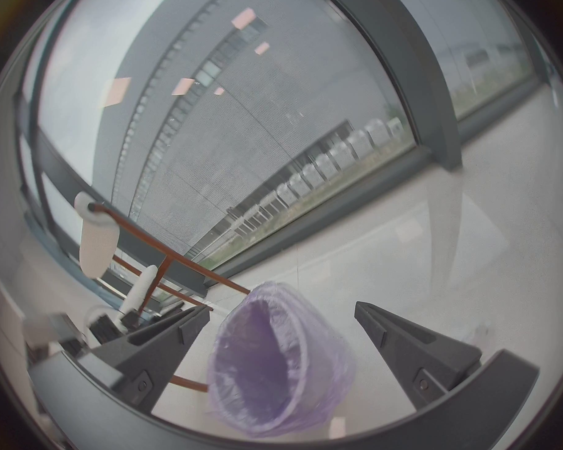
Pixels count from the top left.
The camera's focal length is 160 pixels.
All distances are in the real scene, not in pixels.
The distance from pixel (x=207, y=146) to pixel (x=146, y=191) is forty-seven centimetres.
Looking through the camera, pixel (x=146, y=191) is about sixty-seven centimetres away.
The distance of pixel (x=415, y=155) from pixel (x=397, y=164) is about eight centimetres.
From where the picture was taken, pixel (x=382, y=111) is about thirty-nine centimetres away.
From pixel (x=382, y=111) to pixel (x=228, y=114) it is fifty-one centimetres.
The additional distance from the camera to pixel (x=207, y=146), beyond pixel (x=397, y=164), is eight centimetres.
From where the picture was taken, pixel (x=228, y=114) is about forty-six centimetres away.
